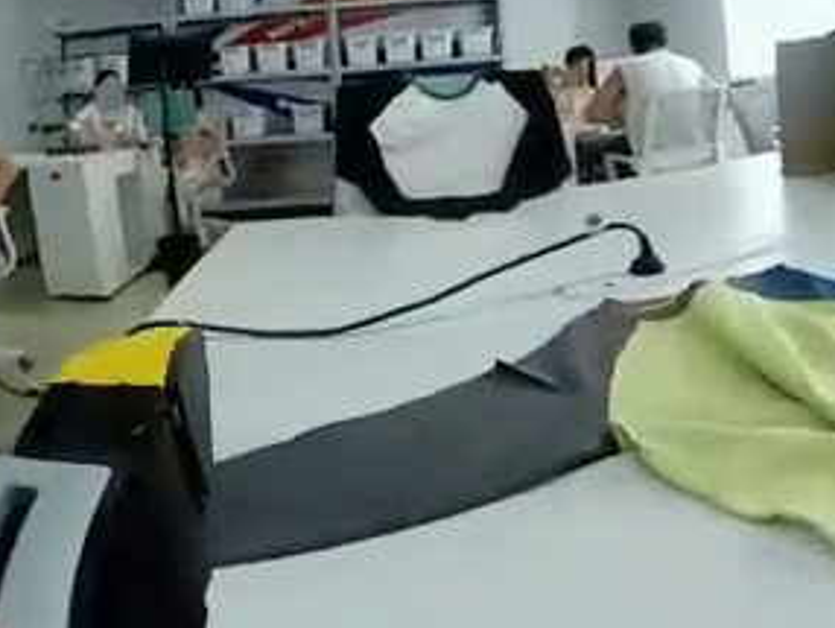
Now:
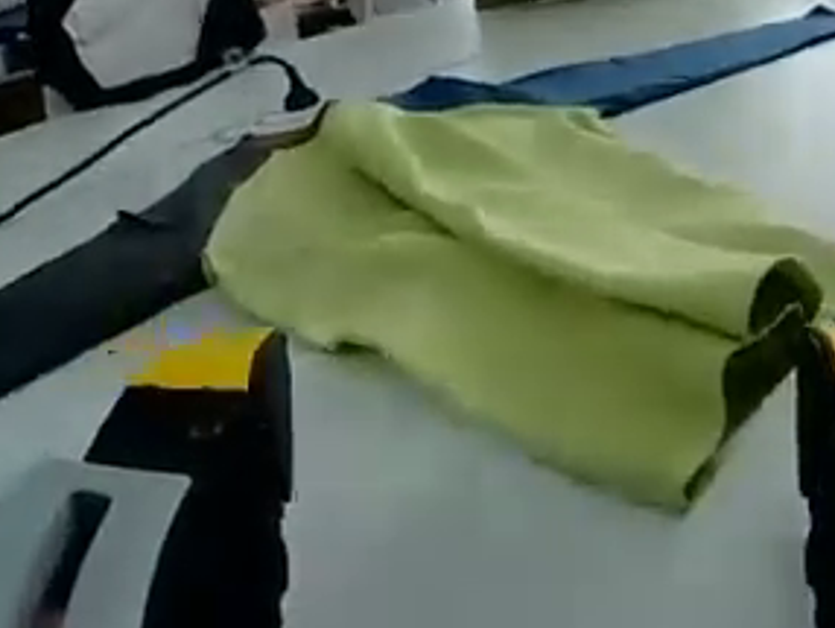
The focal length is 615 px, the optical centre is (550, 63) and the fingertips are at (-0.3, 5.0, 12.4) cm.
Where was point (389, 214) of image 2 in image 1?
[776, 403]
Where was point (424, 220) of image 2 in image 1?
[816, 416]
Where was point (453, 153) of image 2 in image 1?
[832, 356]
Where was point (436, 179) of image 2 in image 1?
[824, 381]
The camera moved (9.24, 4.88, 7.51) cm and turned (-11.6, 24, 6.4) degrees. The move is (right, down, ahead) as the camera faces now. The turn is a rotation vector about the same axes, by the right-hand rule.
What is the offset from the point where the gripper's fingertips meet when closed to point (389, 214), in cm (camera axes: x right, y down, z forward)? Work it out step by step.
In image 1: (776, 403)
Lens distortion: too large to triangulate
Depth ≈ 29.2 cm
Right of the camera ≈ -8.0 cm
Down from the camera ≈ 7.5 cm
From the fingertips = (right, down, depth) - fingertips = (-8.0, 7.5, 29.2) - (-0.3, 5.0, 12.4) = (-7.7, 2.5, 16.8) cm
Between the fingers? no
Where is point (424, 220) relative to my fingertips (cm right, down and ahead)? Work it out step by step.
In image 1: (816, 416)
Lens distortion: too large to triangulate
Depth ≈ 27.8 cm
Right of the camera ≈ -5.9 cm
Down from the camera ≈ 7.4 cm
From the fingertips = (right, down, depth) - fingertips = (-5.9, 7.4, 27.8) - (-0.3, 5.0, 12.4) = (-5.6, 2.4, 15.4) cm
Between the fingers? no
